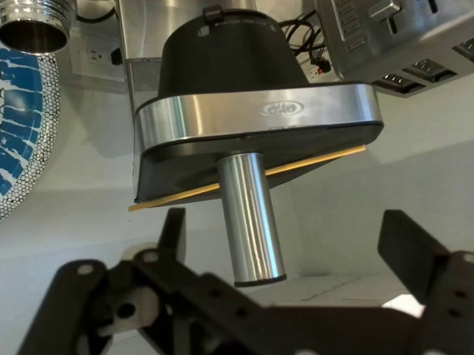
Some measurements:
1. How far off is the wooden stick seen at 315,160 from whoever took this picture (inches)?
10.6 in.
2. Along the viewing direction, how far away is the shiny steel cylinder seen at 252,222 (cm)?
21.9 cm.
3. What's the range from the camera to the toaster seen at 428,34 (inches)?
17.4 in.
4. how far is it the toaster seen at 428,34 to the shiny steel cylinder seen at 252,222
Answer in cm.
38.4 cm.
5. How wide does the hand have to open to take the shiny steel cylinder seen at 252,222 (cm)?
3.1 cm.
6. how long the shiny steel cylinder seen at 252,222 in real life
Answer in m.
0.080 m.
